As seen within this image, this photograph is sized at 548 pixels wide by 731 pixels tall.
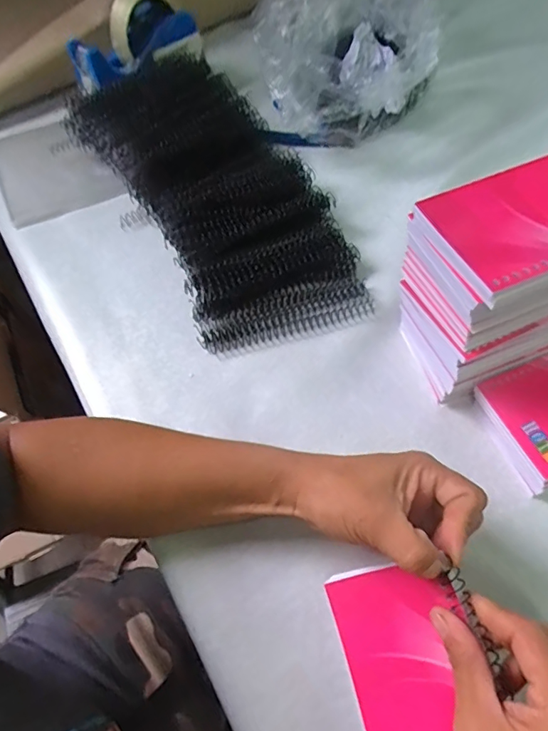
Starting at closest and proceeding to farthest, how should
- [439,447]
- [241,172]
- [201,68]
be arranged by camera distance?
[439,447] < [241,172] < [201,68]

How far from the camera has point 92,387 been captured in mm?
415

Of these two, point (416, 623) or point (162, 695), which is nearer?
point (416, 623)

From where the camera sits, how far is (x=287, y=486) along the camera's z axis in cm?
29.4

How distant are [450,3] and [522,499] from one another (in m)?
0.735

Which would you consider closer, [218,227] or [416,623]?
[416,623]

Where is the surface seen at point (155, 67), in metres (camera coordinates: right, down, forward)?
(-0.132, -0.333, 0.546)

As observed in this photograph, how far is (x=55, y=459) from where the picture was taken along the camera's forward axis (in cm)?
30.7

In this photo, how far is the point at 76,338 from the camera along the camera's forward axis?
17.20 inches

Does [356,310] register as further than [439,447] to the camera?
Yes

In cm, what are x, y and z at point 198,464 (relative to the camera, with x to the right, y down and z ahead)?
(-4.7, 6.3, 30.3)

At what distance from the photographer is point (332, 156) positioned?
51.7 centimetres

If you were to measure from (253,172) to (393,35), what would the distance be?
0.975 feet

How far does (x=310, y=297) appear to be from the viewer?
1.439 feet

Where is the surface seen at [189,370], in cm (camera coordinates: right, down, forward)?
(-7.2, 0.4, 40.9)

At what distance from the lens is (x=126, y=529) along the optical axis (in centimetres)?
32.0

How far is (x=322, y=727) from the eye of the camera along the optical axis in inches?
10.68

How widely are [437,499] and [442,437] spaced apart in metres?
0.099

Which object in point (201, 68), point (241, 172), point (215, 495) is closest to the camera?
point (215, 495)

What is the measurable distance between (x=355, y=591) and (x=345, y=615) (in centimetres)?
1.6

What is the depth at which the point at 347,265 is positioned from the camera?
1.467 feet

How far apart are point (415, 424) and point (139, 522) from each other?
214 millimetres

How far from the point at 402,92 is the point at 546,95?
217 mm
